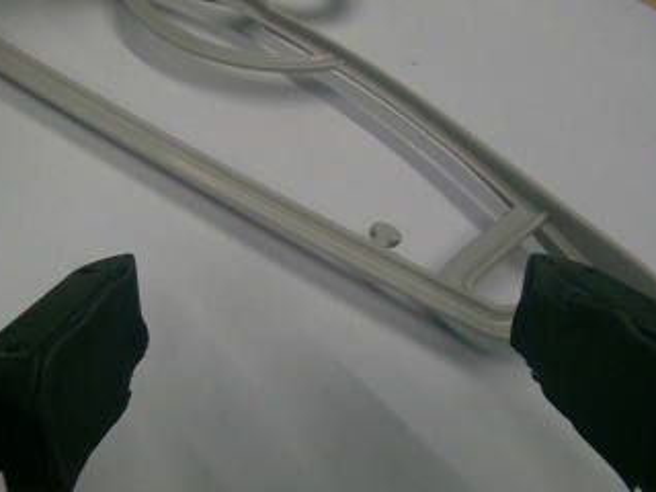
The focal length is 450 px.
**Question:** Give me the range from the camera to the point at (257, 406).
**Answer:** 0.117 metres

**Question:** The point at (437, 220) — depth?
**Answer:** 0.173 metres

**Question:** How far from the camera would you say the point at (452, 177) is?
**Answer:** 0.189 metres

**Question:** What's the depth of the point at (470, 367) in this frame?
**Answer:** 0.139 metres

